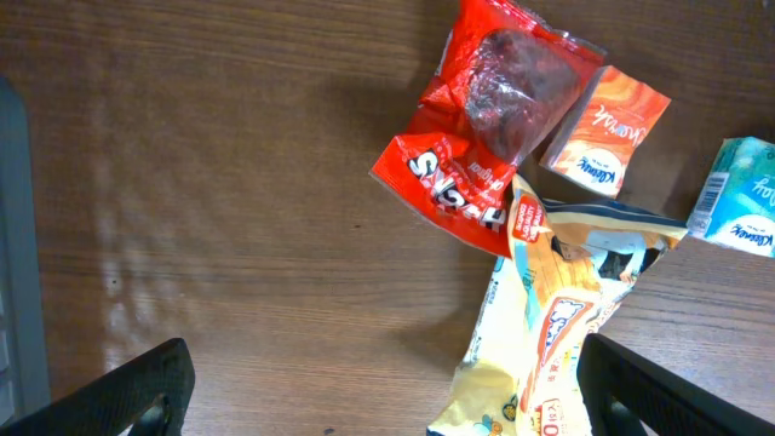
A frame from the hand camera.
What direction, left or right, puts the gripper in line with the orange packet located at (609, 121)?
right

Which direction and how far sideways to align the fingertips with the yellow snack bag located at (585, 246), in metres?
right 0.121

Give the along-axis distance from the fingertip plane to the yellow snack bag. Report lengths in metres. Digits only.
0.137

